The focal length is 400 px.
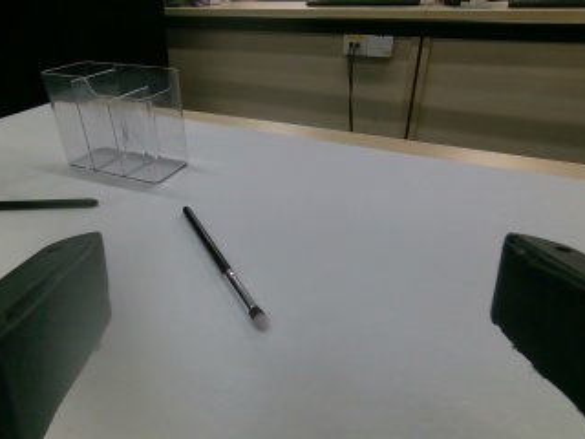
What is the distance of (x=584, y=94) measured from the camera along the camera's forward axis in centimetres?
129.5

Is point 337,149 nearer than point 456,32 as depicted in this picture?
Yes

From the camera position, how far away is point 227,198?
36.2 cm

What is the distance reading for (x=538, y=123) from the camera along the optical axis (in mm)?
1378

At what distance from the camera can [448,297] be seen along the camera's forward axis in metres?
0.25

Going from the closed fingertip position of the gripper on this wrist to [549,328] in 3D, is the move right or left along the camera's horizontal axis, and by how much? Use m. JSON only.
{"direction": "right", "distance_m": 0.046}

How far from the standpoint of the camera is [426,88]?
1.44 metres

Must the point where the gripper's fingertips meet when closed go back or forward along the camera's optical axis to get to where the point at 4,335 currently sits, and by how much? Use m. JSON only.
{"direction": "back", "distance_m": 0.061}

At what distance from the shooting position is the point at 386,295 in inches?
10.01

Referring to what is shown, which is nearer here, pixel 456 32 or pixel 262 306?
pixel 262 306

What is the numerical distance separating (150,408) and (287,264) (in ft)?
0.43

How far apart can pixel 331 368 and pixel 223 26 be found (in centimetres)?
135.3

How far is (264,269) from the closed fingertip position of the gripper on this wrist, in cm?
16.7

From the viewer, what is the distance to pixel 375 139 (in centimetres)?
55.1

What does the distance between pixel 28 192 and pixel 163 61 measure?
1.11 meters

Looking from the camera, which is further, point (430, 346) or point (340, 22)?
point (340, 22)

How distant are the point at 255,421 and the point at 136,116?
0.28 metres

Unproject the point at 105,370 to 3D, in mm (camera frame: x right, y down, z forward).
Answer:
(-99, 79, 202)

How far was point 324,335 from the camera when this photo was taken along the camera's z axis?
225 mm

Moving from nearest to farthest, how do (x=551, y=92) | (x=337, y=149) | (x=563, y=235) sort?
(x=563, y=235) < (x=337, y=149) < (x=551, y=92)

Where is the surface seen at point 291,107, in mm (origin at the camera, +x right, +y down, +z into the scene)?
(-6, -459, 1625)

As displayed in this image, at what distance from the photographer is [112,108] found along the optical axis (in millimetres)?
355

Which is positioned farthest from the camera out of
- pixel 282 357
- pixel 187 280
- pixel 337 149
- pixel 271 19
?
pixel 271 19

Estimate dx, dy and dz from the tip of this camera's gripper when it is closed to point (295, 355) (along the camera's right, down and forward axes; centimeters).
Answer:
(0.0, 6.7, 10.1)

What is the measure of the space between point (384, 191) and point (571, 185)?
0.17 meters

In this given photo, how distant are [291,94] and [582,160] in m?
1.04

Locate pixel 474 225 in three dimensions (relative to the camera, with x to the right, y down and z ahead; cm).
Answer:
(14.3, 0.5, 32.4)
